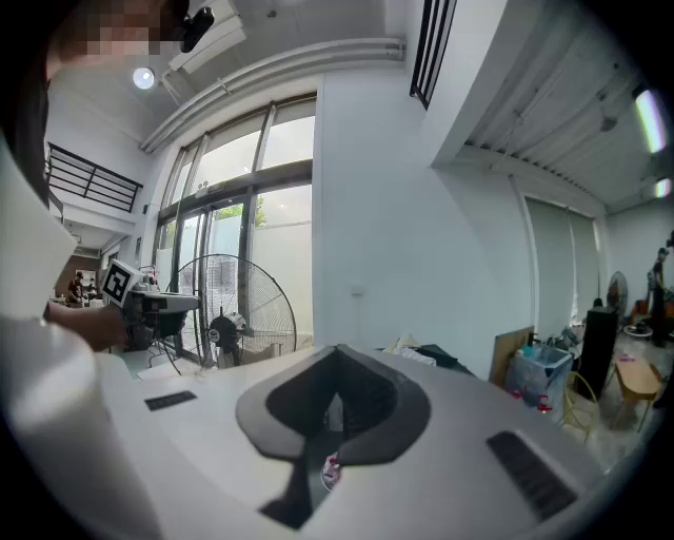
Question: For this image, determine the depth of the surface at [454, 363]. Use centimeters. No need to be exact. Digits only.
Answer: 65

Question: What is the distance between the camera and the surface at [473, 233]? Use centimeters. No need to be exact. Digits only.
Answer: 118

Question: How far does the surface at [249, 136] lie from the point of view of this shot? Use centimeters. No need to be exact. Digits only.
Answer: 200

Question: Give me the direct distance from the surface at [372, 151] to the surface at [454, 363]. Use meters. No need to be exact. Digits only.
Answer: 1.84

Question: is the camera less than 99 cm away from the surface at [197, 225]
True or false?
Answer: False.

